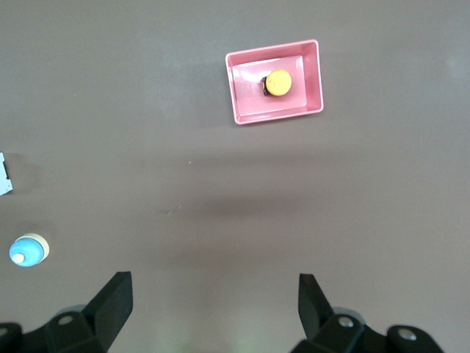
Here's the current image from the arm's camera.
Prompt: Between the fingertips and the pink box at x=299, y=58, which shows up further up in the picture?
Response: The pink box at x=299, y=58.

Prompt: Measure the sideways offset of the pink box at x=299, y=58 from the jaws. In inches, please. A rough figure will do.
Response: 5 in to the right.

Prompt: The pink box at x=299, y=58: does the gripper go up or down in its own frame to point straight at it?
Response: Up.

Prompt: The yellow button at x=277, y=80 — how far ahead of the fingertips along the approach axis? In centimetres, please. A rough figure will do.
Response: 29 cm.

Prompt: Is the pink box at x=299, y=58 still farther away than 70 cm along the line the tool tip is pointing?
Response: Nope.

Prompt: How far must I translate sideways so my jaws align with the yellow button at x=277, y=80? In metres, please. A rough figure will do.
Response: 0.08 m to the right.

